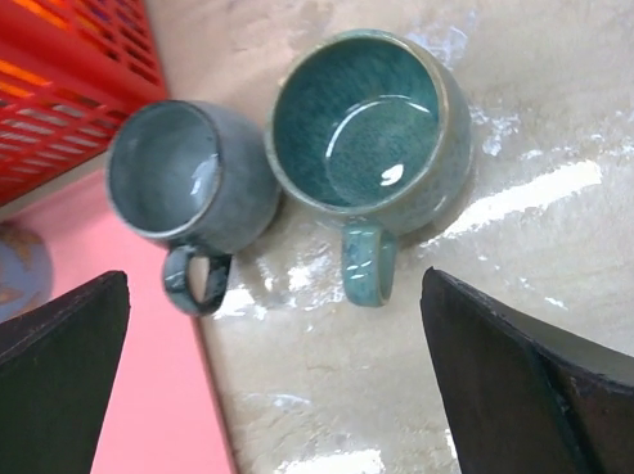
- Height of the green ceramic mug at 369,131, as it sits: 85 mm
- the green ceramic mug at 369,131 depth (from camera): 316 mm
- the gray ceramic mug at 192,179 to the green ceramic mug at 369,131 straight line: 127 mm
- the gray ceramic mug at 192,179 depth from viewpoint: 356 mm
